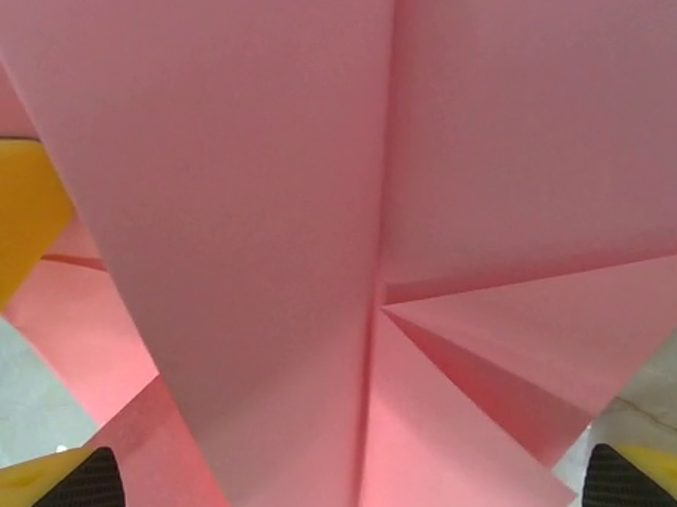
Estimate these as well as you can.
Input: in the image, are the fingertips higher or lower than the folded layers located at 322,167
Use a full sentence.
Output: The fingertips are lower in the image.
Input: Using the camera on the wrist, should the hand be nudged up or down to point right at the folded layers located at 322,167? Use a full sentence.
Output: To line up on the folded layers located at 322,167, the camera view shows the gripper should go up.
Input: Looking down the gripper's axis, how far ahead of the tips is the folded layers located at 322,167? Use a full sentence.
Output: The approach depth from the fingertips to the folded layers located at 322,167 is about 17 mm.
